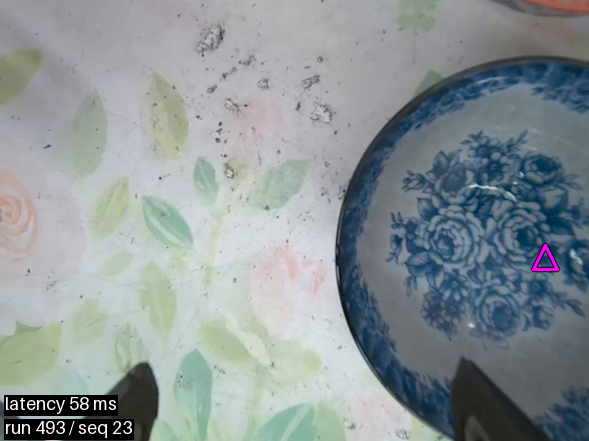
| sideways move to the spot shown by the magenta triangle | 10 centimeters to the right |
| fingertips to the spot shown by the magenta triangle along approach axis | 6 centimeters |
